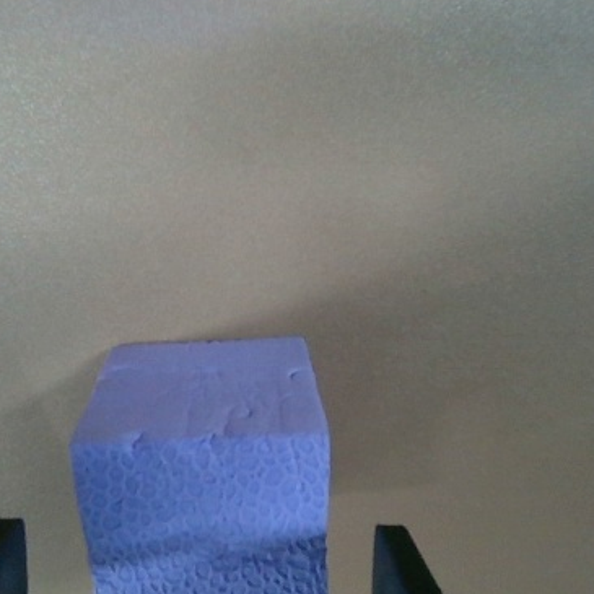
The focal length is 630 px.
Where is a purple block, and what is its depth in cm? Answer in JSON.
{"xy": [200, 492], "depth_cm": 14.3}
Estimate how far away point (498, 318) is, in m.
0.19
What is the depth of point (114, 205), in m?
0.18
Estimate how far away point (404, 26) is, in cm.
16.7
